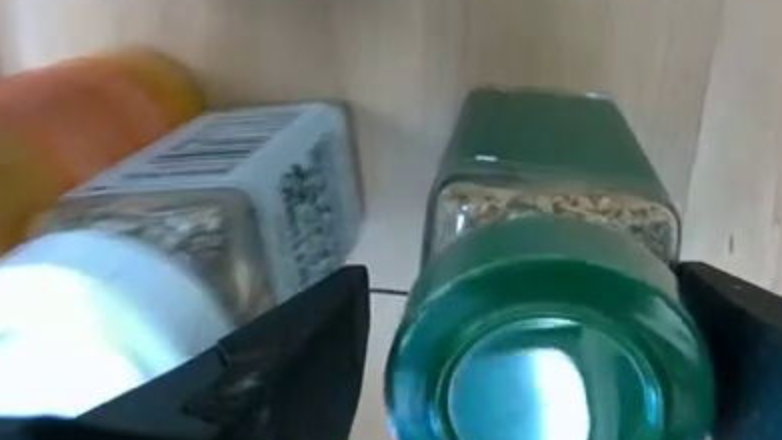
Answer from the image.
Robot, is the green-capped jar near (549, 383) under 4 cm from your finger tips?
Yes
